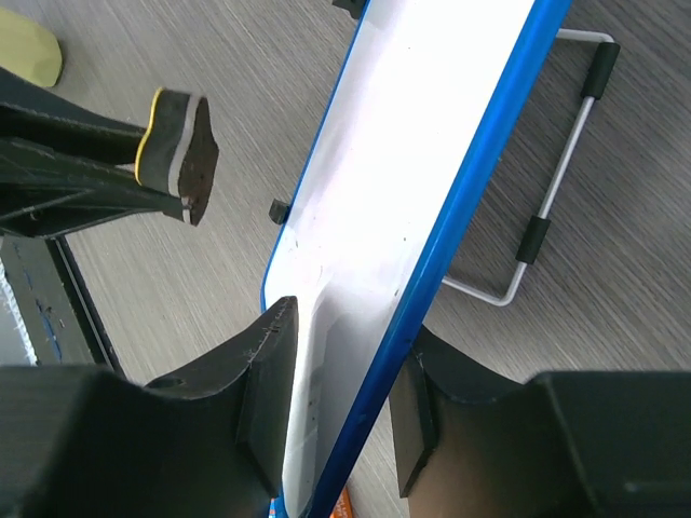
how far away is the surface at (378,97) from the camera in this shot
(Unit: cm) Digits only.
=> 18.0
What's the range from the camera to the surface at (112,132) (cm)? Digits only.
=> 17.0
Can you tell how far the surface at (121,457) is from the camera (cm)? Digits only.
=> 4.1
Which one's nearer, the surface at (662,236) or the surface at (18,260)?
=> surface at (662,236)
